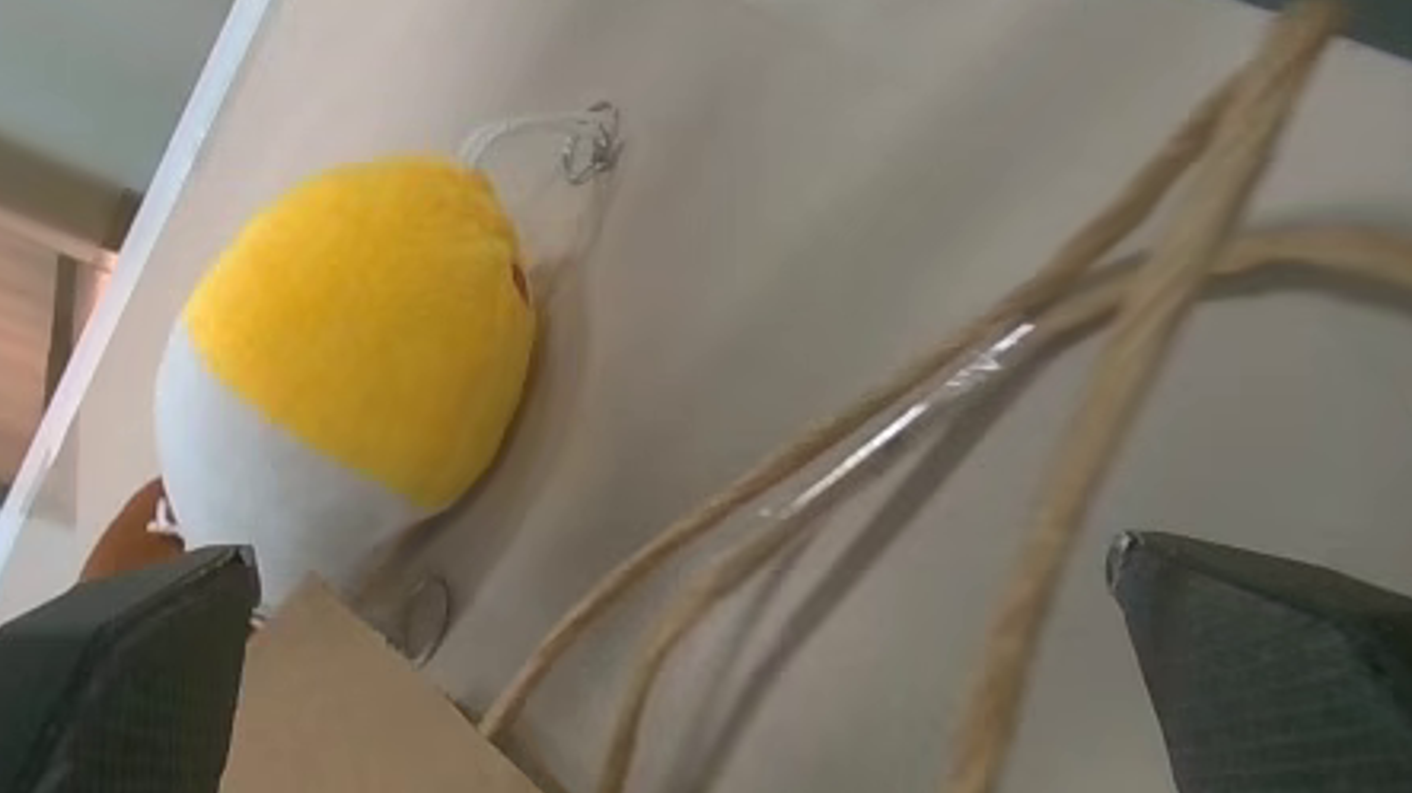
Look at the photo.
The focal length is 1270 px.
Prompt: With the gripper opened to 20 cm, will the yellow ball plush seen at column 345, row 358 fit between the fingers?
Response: Yep

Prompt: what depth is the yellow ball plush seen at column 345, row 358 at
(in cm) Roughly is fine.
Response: Roughly 23 cm

